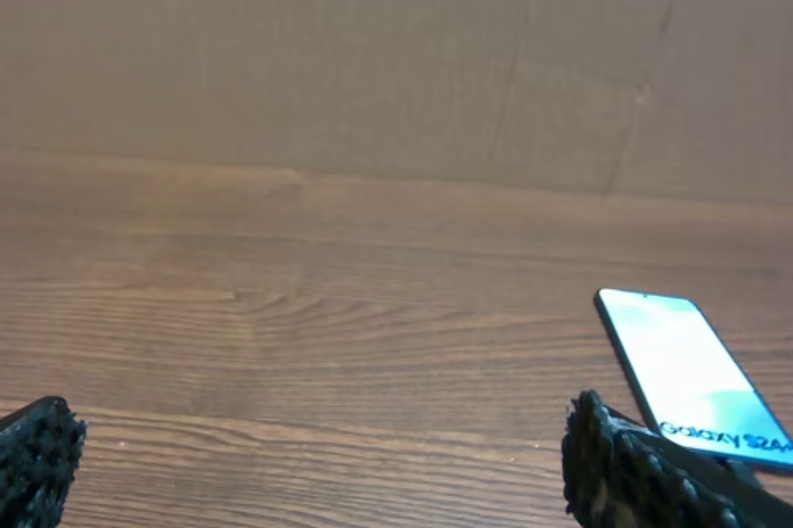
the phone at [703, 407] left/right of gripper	right
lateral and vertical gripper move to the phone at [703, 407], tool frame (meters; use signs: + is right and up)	(0.231, -0.158)
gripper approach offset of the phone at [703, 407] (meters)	0.168
